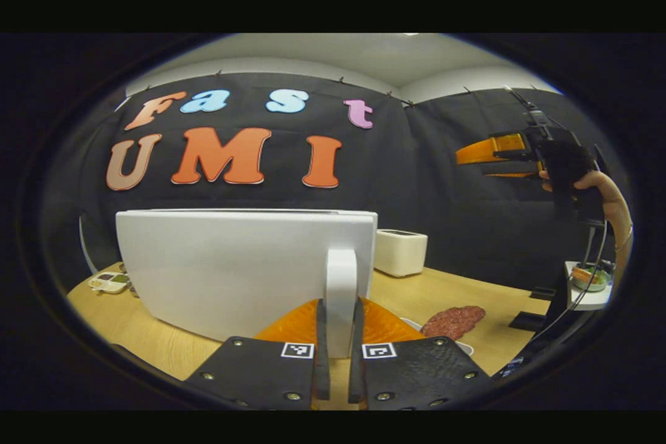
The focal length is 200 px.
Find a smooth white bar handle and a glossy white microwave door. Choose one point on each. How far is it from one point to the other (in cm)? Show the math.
Smooth white bar handle: pixel (341, 296), depth ≈ 12.1 cm
Glossy white microwave door: pixel (245, 265), depth ≈ 14.0 cm
Offset across the image ≈ 7.5 cm
Depth offset = 14.0 − 12.1 = 1.9 cm
Distance = √(offset across the image² + depth offset²) = √(7.5² + 1.9²) = 7.7 cm
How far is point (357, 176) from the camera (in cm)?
83.6
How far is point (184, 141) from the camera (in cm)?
56.6
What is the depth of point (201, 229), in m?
0.132
